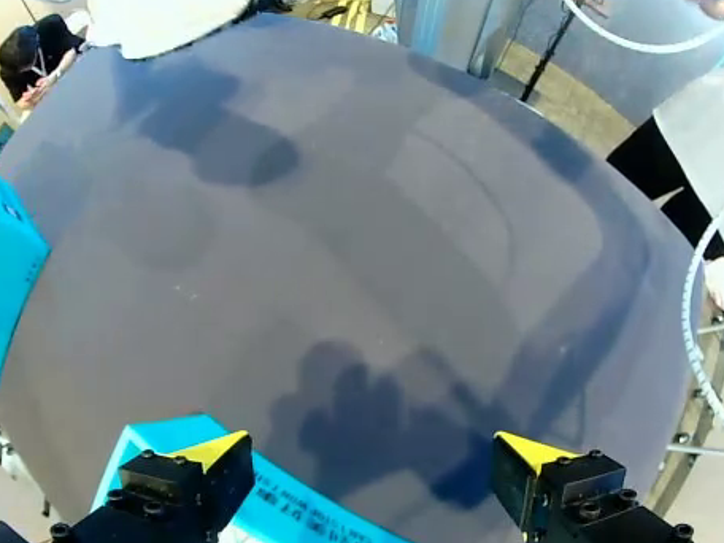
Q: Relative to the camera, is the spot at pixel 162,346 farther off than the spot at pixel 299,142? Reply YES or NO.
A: NO
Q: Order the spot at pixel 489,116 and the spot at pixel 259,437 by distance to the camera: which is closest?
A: The spot at pixel 259,437
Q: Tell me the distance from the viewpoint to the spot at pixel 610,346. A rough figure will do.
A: About 351 mm
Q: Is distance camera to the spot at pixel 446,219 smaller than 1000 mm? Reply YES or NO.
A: YES
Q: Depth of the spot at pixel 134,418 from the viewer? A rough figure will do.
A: About 309 mm
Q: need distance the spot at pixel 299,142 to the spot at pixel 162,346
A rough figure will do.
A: About 316 mm
